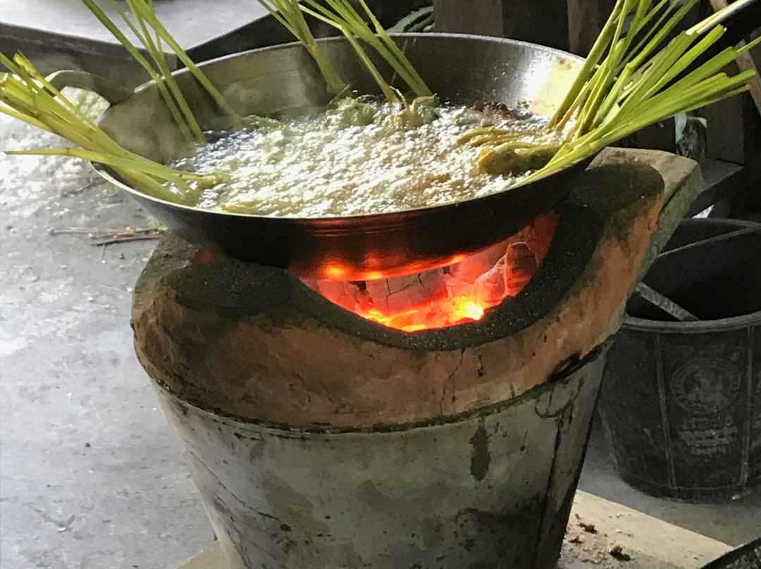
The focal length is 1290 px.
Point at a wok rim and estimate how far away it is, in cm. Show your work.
Position in the image: (349, 218)
Opposite edges: (108, 180), (592, 158)
Apparent size = sqrt((592 - 108)**2 + (180 - 158)**2) = 484 px
Actual size ~ 39.0 cm
Depth = focal length * actual size / apparent size = 1290 * 39.0 / 484 = 103.9 cm
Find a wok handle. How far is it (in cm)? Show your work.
Position in the image: (91, 84)
Opposite edges: (48, 75), (132, 95)
Apparent size = sqrt((132 - 48)**2 + (95 - 75)**2) = 86 px
Actual size ~ 8.1 cm
Depth = focal length * actual size / apparent size = 1290 * 8.1 / 86 = 121.5 cm
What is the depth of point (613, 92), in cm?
115.0
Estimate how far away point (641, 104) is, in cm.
110.4
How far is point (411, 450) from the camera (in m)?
1.184
